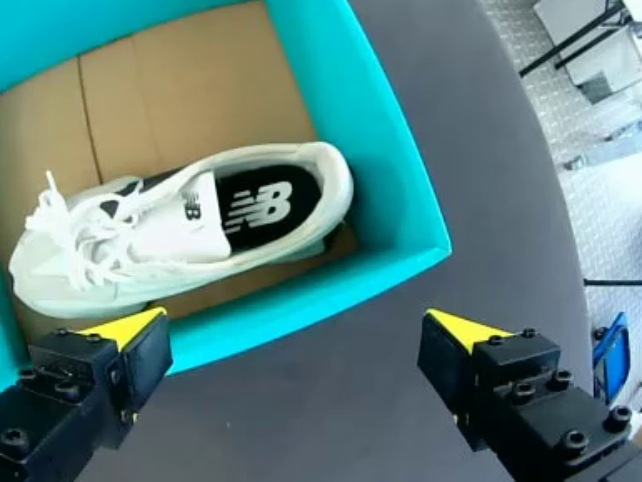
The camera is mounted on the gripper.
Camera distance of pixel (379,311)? approx. 13.2 inches
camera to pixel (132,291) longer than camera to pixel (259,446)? no
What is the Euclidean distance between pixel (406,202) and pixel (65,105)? approx. 12.8 inches
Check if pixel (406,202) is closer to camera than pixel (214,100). yes
